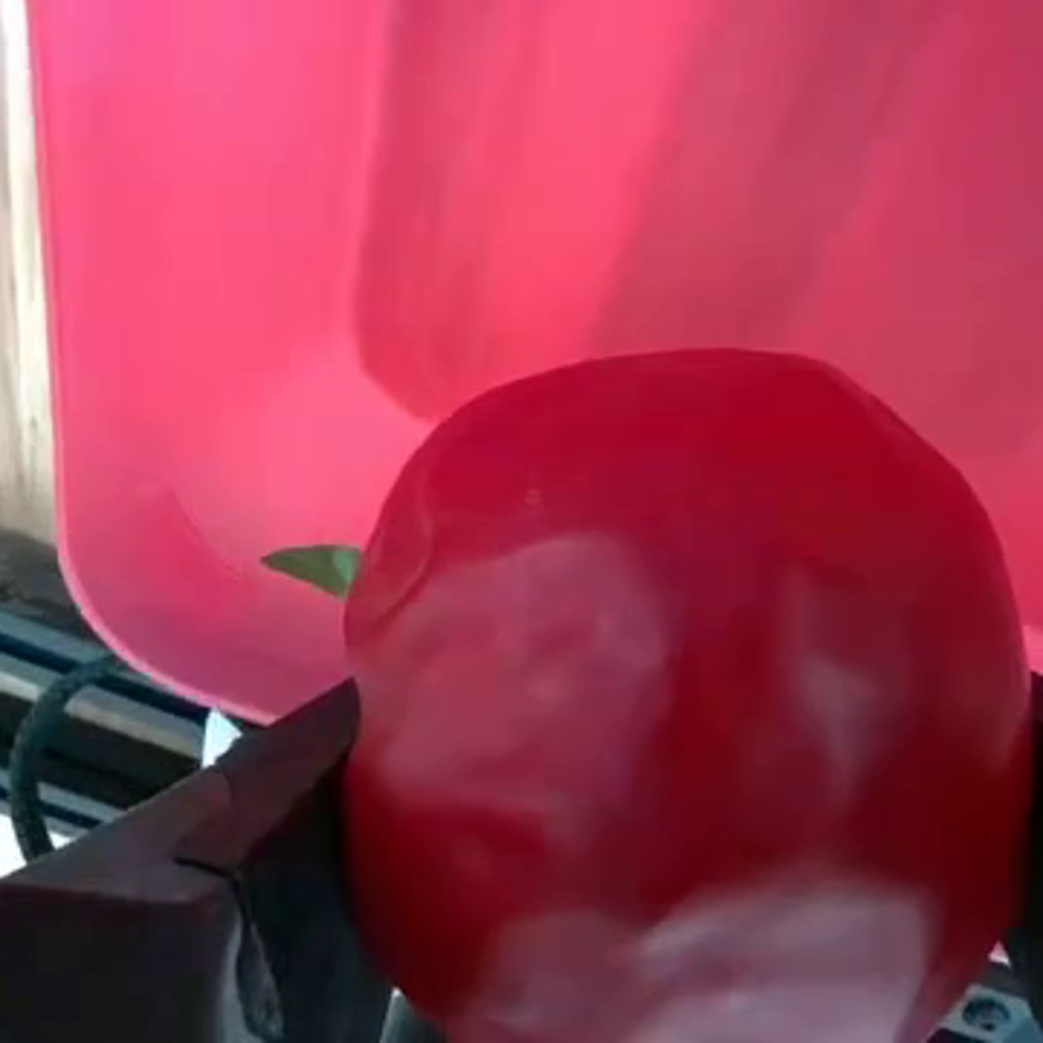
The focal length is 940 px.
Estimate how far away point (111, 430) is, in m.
0.109
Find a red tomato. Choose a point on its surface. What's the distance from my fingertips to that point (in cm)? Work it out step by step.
Where the fingertips would meet: pixel (687, 696), depth ≈ 11.0 cm
Red tomato: pixel (690, 766), depth ≈ 6.8 cm
Forward = object depth − fingertip depth = 6.8 − 11.0 = -4.2 cm
Right of the fingertips ≈ -0.4 cm
Down from the fingertips ≈ -0.2 cm
Total distance = √(forward² + right² + down²) = √((-4.2)² + (-0.4)² + (-0.2)²) = 4.2 cm
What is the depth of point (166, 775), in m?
0.223
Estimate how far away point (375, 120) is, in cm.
14.3
